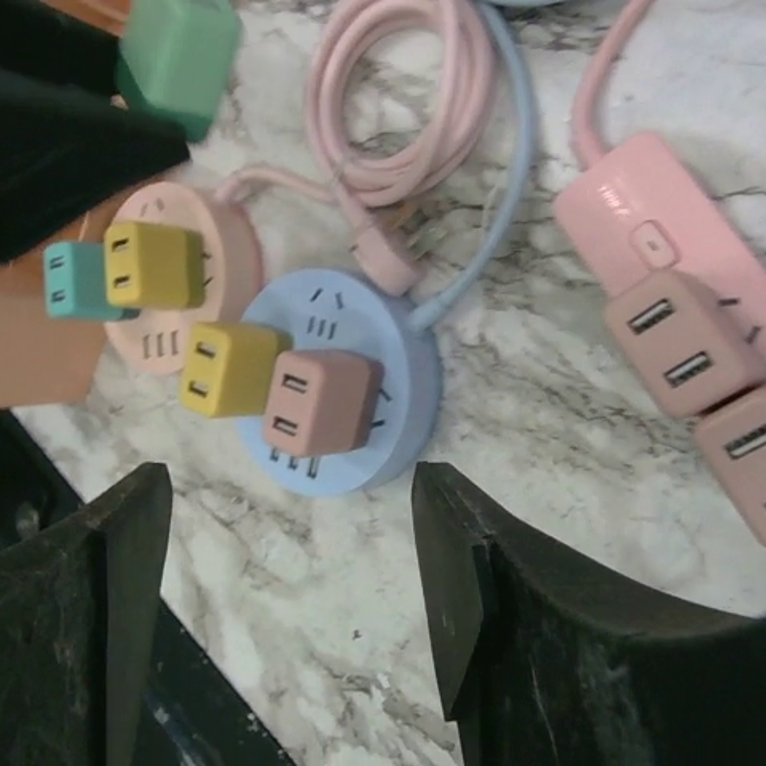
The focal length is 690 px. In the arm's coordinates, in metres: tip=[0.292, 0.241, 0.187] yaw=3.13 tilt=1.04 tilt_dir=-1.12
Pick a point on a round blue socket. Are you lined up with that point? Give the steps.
Round blue socket: at (318, 304)
Spot straight below the gripper: (558, 430)
Offset right in the image ≈ -0.101 m
Offset up in the image ≈ 0.058 m
Image right, in the arm's axes = (cos(yaw), sin(yaw)) = (cos(3.13), sin(3.13)) = (-1.000, 0.012)
Image up, in the arm's axes = (-sin(yaw), cos(yaw)) = (-0.012, -1.000)
Move = offset right × image right + offset up × image up = -0.101 × (-1.000, 0.012) + 0.058 × (-0.012, -1.000) = (0.100, -0.059) m
New position = tip + move = (0.292, 0.241) + (0.100, -0.059) = (0.392, 0.182) m
Distance to move = √(0.100² + (-0.059)²) = 0.116 m
Lined up (within 0.02 m)? 0.116 ≥ 0.02, so no
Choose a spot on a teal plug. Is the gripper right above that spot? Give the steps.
Teal plug: at (158, 83)
Spot straight below the gripper: (558, 430)
Offset right in the image ≈ -0.078 m
Offset up in the image ≈ 0.116 m
Image right, in the arm's axes = (cos(yaw), sin(yaw)) = (cos(3.13), sin(3.13)) = (-1.000, 0.012)
Image up, in the arm's axes = (-sin(yaw), cos(yaw)) = (-0.012, -1.000)
Move = offset right × image right + offset up × image up = -0.078 × (-1.000, 0.012) + 0.116 × (-0.012, -1.000) = (0.077, -0.117) m
New position = tip + move = (0.292, 0.241) + (0.077, -0.117) = (0.369, 0.124) m
Distance to move = √(0.077² + (-0.117)²) = 0.140 m
Lined up (within 0.02 m)? 0.140 ≥ 0.02, so no
